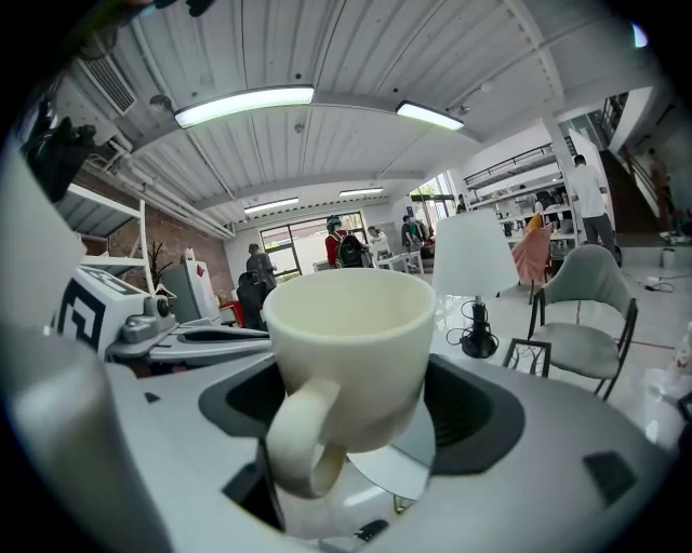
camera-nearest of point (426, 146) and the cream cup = The cream cup.
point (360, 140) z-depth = 2.30 metres.
